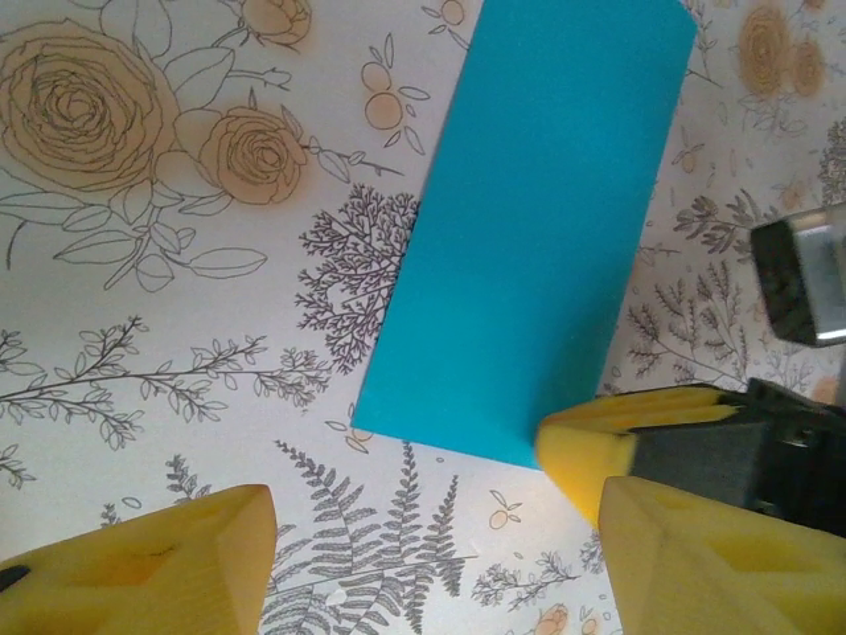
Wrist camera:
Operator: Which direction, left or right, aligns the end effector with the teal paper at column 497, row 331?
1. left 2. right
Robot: 2
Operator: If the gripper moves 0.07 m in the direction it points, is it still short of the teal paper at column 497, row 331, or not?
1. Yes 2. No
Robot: 1
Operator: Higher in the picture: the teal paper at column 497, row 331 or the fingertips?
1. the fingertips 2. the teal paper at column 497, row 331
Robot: 2
